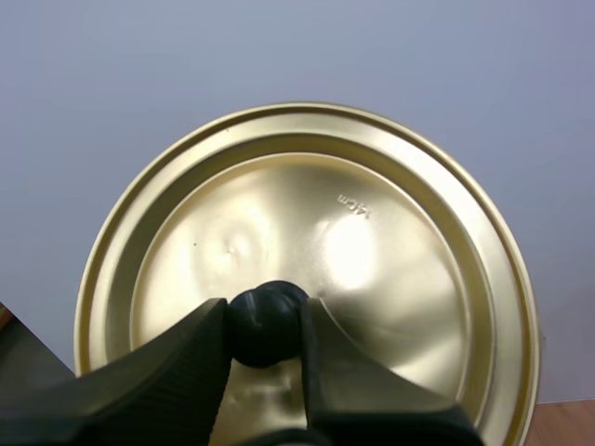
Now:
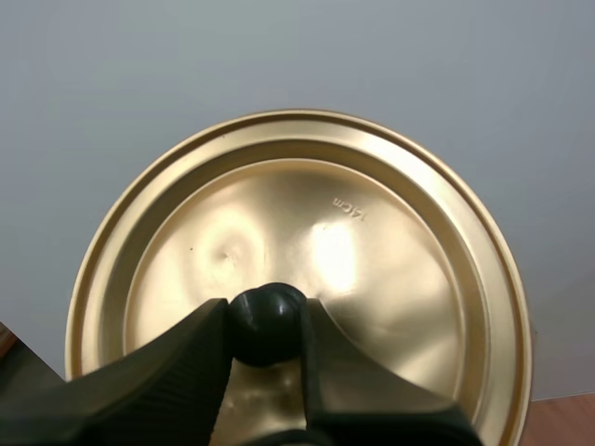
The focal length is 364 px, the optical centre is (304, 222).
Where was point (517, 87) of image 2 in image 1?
[554, 76]
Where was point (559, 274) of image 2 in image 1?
[580, 276]
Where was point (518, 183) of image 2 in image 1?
[546, 179]
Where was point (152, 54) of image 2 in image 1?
[164, 24]
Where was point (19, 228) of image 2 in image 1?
[19, 206]
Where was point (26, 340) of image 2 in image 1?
[24, 322]
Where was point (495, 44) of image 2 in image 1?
[535, 26]
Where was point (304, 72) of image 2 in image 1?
[327, 51]
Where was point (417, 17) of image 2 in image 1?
out of view
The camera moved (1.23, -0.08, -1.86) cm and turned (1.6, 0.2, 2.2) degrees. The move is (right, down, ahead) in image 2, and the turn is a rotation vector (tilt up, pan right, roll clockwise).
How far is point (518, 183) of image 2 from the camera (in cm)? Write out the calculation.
Match in image 1: (546, 179)
Lens distortion: small
Corrected for the turn = (546, 179) rotated by (-1.6, -0.2, -2.2) degrees = (542, 180)
Disparity in x = 542 − 518 = 24 px
Pixels from centre = 542 − 304 = 238 px
Depth = (focal length × move right − pixels from centre × move ahead) ÷ disparity = (364 × 1.23 − 238 × (-1.86)) ÷ 24 = (447.72 − (-442.68)) ÷ 24 = 890.4 ÷ 24 = 37.1 cm
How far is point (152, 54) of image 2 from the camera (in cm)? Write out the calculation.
Match in image 1: (164, 24)
Lens distortion: small
Corrected for the turn = (164, 24) rotated by (-1.6, -0.2, -2.2) degrees = (157, 42)
Disparity in y = 42 − 54 = -12 px
Pixels from centre = 42 − 222 = -180 px
Depth = (focal length × move down − pixels from centre × move ahead) ÷ disparity = (364 × (-0.08) − (-180) × (-1.86)) ÷ (-12) = (-29.12 − 334.8) ÷ (-12) = -363.92 ÷ (-12) = 30.3 cm
